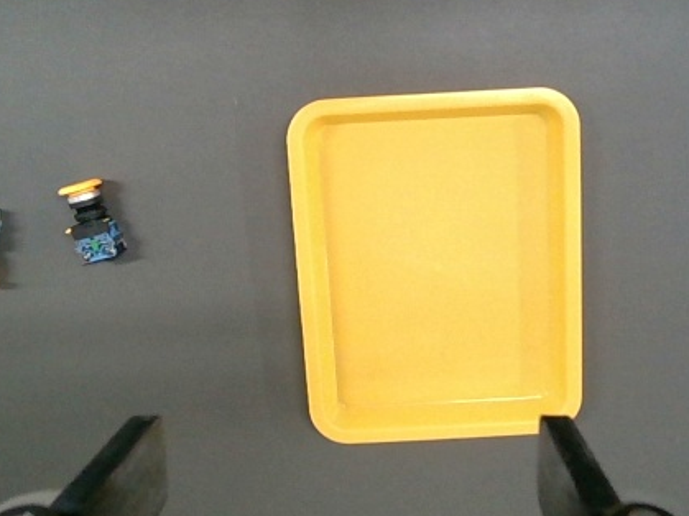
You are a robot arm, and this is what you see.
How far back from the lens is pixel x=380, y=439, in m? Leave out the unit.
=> 0.640
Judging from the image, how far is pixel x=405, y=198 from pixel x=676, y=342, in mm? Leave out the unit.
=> 309
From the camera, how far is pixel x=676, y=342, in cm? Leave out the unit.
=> 62.1
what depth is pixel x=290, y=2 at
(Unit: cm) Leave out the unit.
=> 57.7
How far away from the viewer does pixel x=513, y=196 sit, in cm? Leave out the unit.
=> 59.9
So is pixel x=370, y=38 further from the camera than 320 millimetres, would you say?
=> yes
